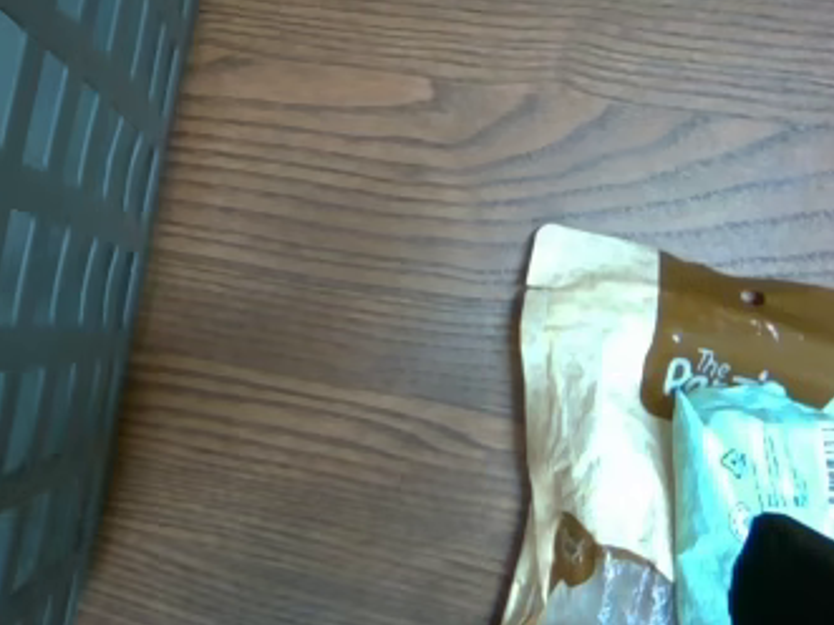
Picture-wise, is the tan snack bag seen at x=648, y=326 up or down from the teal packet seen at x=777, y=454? up
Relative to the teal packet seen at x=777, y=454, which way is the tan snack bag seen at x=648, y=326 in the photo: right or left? left
